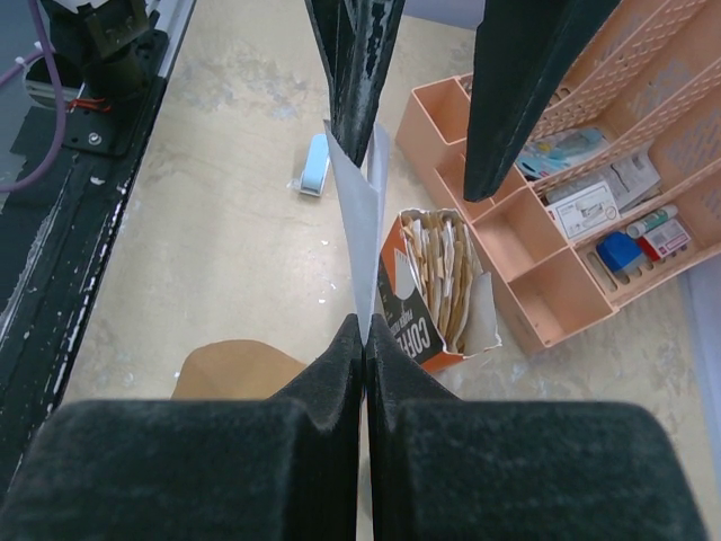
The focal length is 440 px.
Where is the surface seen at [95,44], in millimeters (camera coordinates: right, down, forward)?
(-268, -228, 429)

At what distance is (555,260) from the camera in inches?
19.41

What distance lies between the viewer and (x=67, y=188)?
483 millimetres

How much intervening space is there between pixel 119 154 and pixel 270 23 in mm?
297

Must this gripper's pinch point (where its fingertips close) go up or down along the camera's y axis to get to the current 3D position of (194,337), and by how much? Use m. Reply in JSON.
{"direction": "down", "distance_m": 0.047}

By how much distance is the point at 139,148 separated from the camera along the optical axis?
52.0cm

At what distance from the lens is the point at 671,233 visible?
59.4 cm

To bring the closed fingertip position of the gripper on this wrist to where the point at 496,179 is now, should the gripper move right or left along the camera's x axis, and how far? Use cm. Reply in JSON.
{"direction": "right", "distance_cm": 3.9}

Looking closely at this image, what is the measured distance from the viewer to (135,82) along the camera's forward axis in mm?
518

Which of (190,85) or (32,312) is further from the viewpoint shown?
(190,85)

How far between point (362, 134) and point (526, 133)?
0.046 m

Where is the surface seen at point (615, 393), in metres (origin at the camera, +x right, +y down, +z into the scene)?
(0.291, 0.138, 0.516)

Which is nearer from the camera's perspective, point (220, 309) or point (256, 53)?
point (220, 309)

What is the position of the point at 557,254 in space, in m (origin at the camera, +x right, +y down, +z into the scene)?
(0.203, -0.024, 0.475)

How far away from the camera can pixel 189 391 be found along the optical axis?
23.0 cm

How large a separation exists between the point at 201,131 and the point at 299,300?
9.87 inches

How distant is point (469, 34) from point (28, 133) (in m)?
0.621

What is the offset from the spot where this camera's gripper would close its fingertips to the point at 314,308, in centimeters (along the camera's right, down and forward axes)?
(-5.8, 1.9, 34.1)

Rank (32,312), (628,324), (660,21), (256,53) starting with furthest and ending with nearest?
(256,53) → (628,324) → (660,21) → (32,312)

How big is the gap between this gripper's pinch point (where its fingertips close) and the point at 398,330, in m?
0.313

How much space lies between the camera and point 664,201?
1.794 feet

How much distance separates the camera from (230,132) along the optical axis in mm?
553

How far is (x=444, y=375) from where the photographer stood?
48.8 centimetres

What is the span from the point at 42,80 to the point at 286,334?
0.426 m

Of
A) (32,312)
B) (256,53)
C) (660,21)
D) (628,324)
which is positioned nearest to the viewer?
(32,312)

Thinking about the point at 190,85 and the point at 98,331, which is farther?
the point at 190,85

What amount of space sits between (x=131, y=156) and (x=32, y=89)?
5.70 inches
